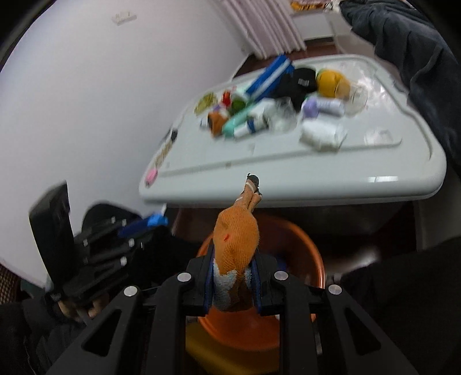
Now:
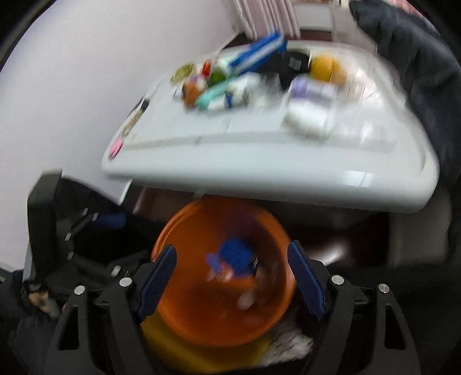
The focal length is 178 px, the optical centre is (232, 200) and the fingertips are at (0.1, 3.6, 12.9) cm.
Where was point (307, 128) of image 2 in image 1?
[321, 142]
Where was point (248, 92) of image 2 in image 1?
[266, 116]
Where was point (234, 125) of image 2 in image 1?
[258, 147]
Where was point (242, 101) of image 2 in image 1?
[263, 125]
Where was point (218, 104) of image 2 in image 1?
[242, 130]
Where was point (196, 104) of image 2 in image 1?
[222, 132]
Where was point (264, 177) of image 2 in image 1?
[289, 190]
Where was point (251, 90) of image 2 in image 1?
[269, 114]
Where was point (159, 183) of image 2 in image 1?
[195, 203]
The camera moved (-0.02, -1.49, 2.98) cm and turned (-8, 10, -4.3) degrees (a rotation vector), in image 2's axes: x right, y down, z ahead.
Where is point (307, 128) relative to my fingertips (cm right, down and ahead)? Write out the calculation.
Match in image 1: (321, 142)
Lens distortion: too large to triangulate
Estimated depth ≈ 19.8 cm
Right of the camera ≈ 9.5 cm
Down from the camera ≈ -9.1 cm
Offset = (right, down, depth) − fingertips = (9.5, -9.1, 19.8) − (0.1, 3.6, 12.9) = (9.4, -12.7, 6.9) cm
Between the fingers? no
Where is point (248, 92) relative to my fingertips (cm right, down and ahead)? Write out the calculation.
Match in image 1: (266, 116)
Lens distortion: too large to triangulate
Estimated depth ≈ 24.7 cm
Right of the camera ≈ 2.6 cm
Down from the camera ≈ -17.4 cm
Offset = (right, down, depth) − fingertips = (2.6, -17.4, 24.7) − (0.1, 3.6, 12.9) = (2.5, -21.0, 11.8) cm
Between the fingers? no
